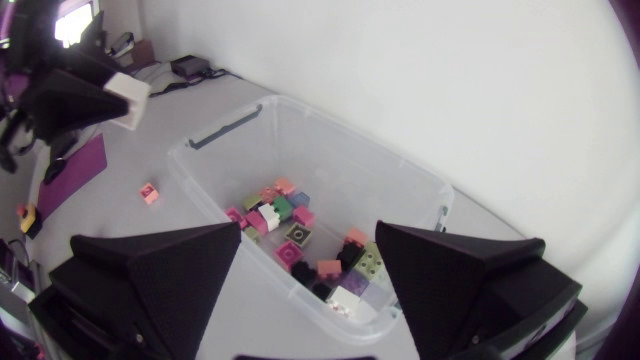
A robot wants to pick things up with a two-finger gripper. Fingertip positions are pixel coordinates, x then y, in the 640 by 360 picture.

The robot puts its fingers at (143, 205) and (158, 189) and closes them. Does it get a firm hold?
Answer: Yes

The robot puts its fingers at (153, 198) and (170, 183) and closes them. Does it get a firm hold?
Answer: No

